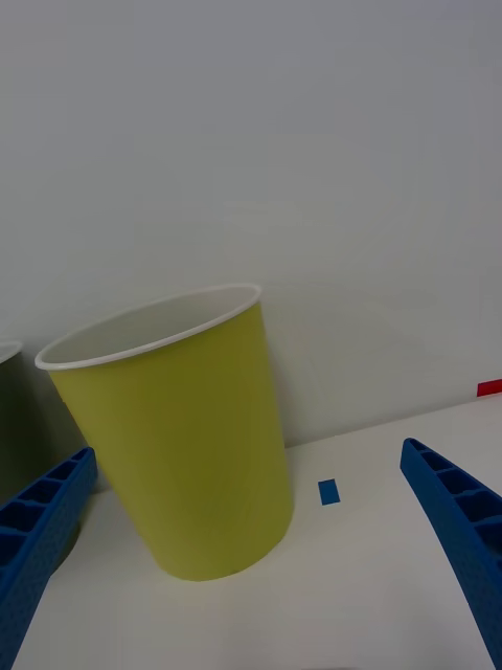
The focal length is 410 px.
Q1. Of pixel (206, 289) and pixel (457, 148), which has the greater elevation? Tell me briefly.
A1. The one that's higher is pixel (457, 148).

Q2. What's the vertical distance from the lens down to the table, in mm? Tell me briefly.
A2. The camera is 295 millimetres above the table.

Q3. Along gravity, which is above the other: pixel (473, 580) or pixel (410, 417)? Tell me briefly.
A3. Of pixel (473, 580) and pixel (410, 417), pixel (473, 580) is higher.

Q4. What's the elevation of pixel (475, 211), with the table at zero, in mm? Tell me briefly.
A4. Pixel (475, 211) is 231 millimetres above the table.

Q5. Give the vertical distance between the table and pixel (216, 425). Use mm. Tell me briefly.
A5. Measured up from the table, pixel (216, 425) is at 149 millimetres.

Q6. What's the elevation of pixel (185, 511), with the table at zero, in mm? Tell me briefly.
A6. Pixel (185, 511) is 80 millimetres above the table.

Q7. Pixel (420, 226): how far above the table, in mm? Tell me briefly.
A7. Relative to the table, the height of pixel (420, 226) is 230 millimetres.

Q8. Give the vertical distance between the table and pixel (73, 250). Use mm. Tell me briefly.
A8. Measured up from the table, pixel (73, 250) is at 306 millimetres.

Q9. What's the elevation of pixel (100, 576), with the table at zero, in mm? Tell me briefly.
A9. Pixel (100, 576) is 0 millimetres above the table.

